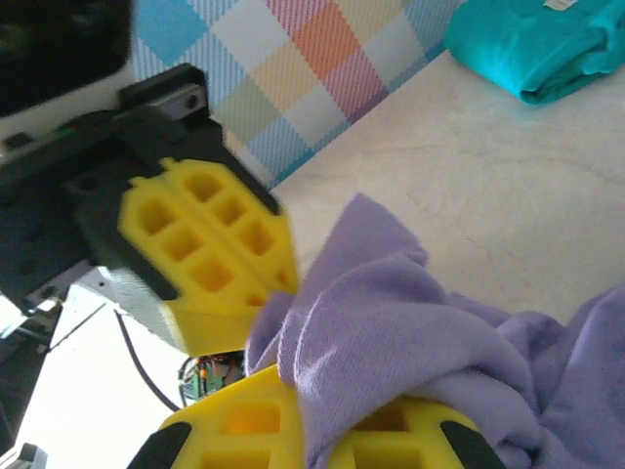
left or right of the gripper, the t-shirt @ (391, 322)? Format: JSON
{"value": "right"}
